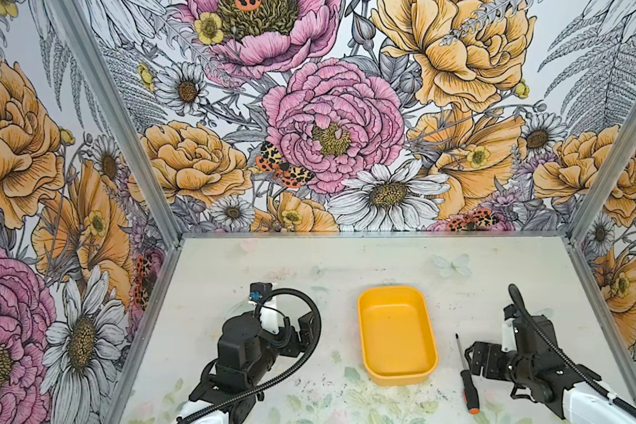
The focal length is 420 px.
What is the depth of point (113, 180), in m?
0.980
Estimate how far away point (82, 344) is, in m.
0.867
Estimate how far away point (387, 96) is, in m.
0.964
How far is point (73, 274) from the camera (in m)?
0.838
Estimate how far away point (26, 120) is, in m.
0.721
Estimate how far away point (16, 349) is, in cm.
70.1
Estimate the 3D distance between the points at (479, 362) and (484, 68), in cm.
62.5
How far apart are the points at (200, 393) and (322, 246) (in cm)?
66.9
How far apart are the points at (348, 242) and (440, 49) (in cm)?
55.9
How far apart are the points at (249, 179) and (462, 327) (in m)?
0.680
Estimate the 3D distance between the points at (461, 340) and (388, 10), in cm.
72.9
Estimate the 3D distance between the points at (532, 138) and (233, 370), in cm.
88.1
